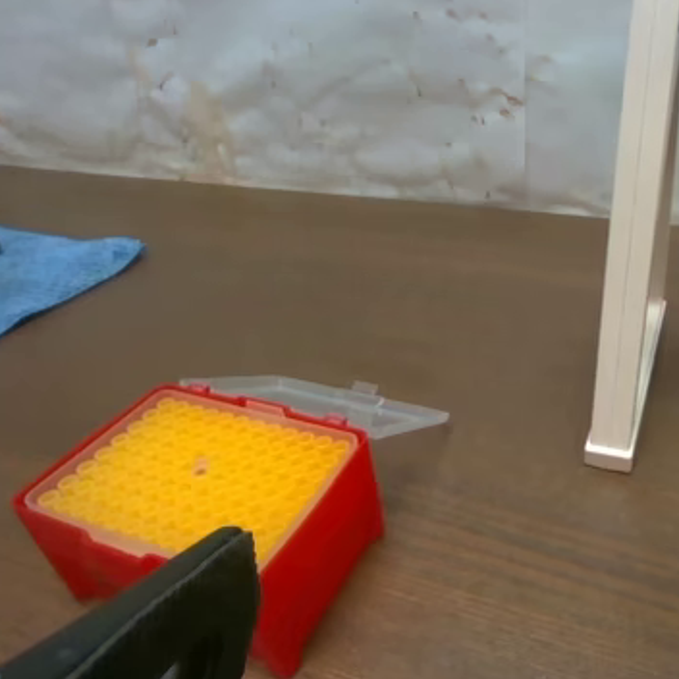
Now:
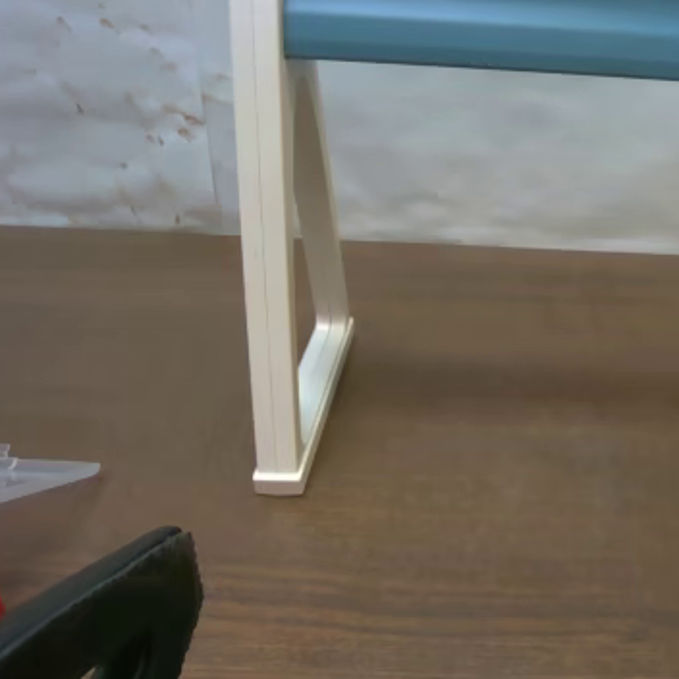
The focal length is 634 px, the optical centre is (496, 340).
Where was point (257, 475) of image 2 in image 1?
[589, 446]
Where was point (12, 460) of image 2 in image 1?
[379, 398]
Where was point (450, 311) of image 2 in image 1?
out of view
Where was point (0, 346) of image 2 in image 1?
[356, 299]
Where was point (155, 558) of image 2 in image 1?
on the gripper
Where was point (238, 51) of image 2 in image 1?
[639, 26]
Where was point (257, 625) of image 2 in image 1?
[599, 593]
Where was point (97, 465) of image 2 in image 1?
[446, 415]
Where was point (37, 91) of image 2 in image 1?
[389, 78]
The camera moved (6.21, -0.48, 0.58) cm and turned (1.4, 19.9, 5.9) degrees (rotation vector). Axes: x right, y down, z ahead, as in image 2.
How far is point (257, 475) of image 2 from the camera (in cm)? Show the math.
In image 1: (589, 446)
Lens distortion: small
Without the rotation = (589, 446) rotated by (-1.4, -19.9, -5.9) degrees = (378, 464)
Parallax in x = 378 − 257 = 121 px
Pixels from centre = 378 − 496 = -118 px
Depth = (focal length × move right − pixels from centre × move ahead) ÷ parallax = (634 × 6.21 − (-118) × 0.58) ÷ 121 = (3937.14 − (-68.44)) ÷ 121 = 4005.58 ÷ 121 = 33.1 cm
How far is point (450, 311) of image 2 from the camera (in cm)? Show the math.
In image 1: out of view, so can't triangulate
Estimated depth ≈ 50.8 cm
